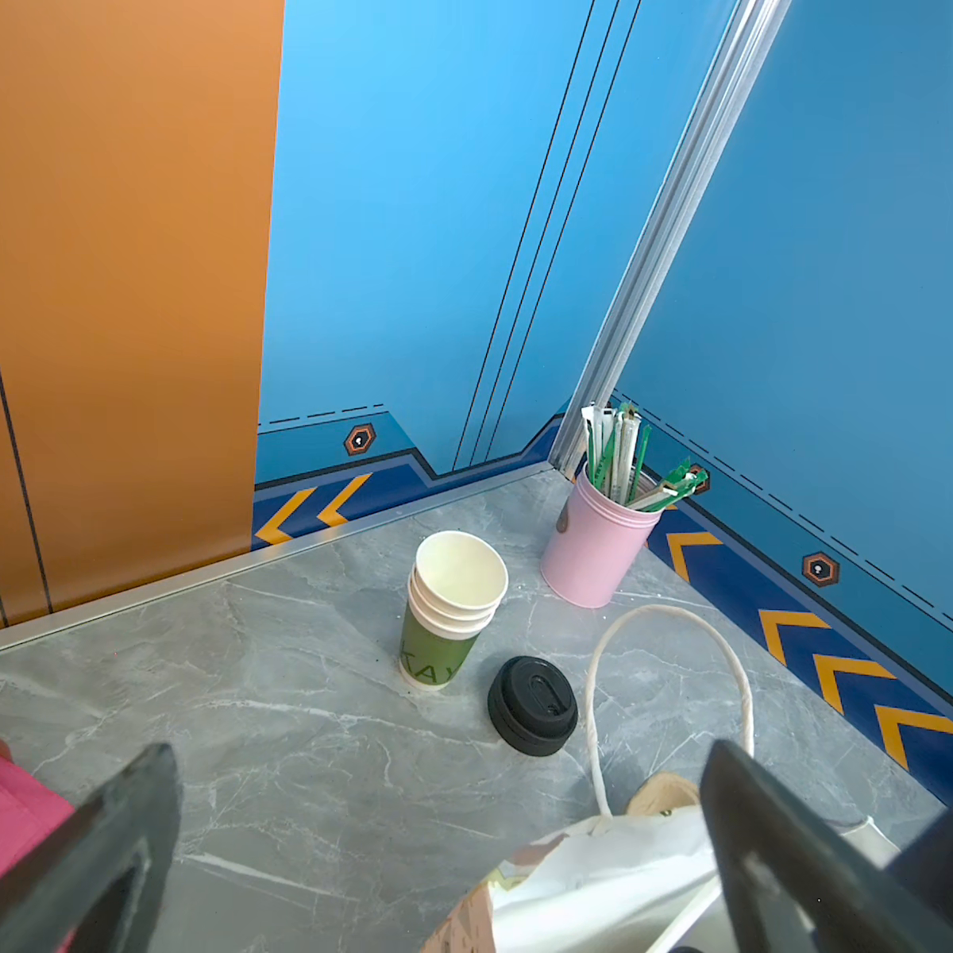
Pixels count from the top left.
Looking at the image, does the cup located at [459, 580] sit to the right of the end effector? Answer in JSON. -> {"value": true}
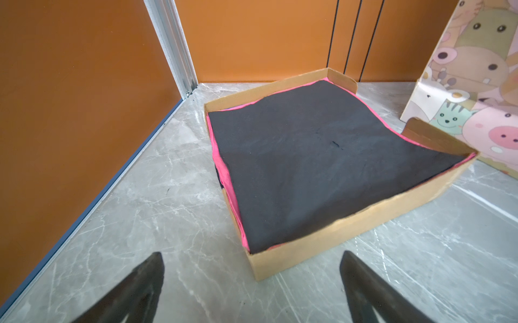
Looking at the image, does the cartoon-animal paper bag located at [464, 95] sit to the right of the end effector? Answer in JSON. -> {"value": true}
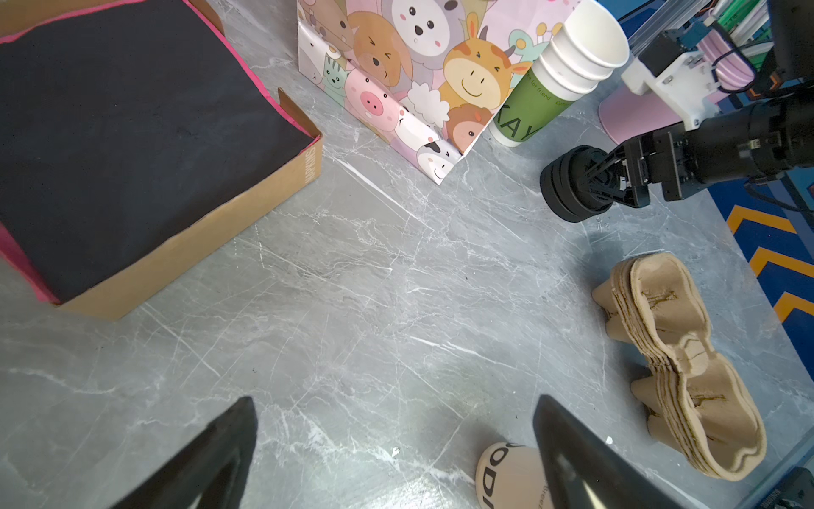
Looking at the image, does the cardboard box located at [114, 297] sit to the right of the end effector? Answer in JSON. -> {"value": false}
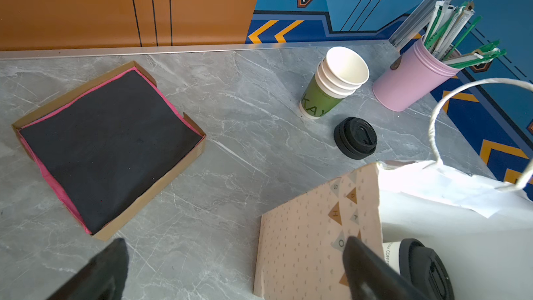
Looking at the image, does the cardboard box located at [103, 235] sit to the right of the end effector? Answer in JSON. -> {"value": false}
